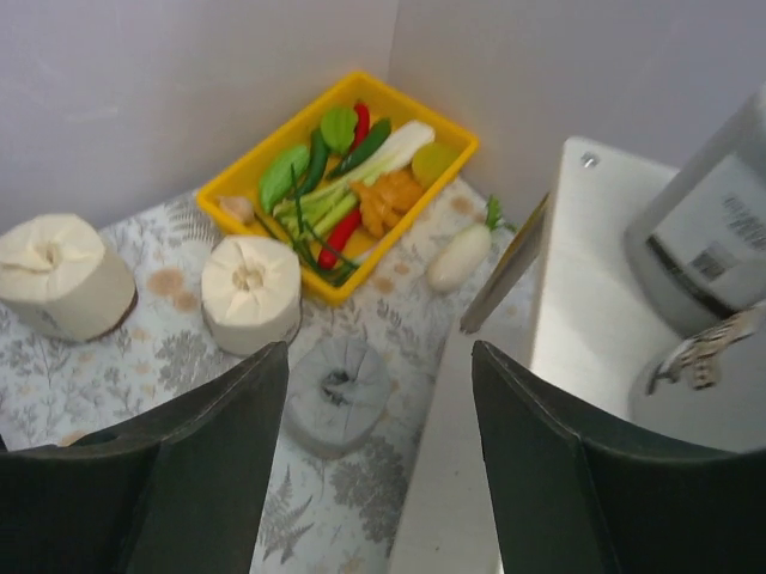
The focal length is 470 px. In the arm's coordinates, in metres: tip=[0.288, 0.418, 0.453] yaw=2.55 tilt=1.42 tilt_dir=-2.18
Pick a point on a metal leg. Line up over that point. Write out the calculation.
Metal leg: pixel (522, 250)
Where the gripper would land: (331, 511)
Offset right in the image ≈ 0.149 m
Offset up in the image ≈ 0.189 m
Image right, in the arm's axes = (cos(yaw), sin(yaw)) = (cos(2.55), sin(2.55)) = (-0.830, 0.558)
Image up, in the arm's axes = (-sin(yaw), cos(yaw)) = (-0.558, -0.830)
Move = offset right × image right + offset up × image up = 0.149 × (-0.830, 0.558) + 0.189 × (-0.558, -0.830) = (-0.229, -0.074) m
Target = tip + move = (0.288, 0.418) + (-0.229, -0.074) = (0.059, 0.344) m
Distance to move = √((-0.229)² + (-0.074)²) = 0.241 m
Already lined up (within 0.02 m)? 0.241 ≥ 0.02, so no
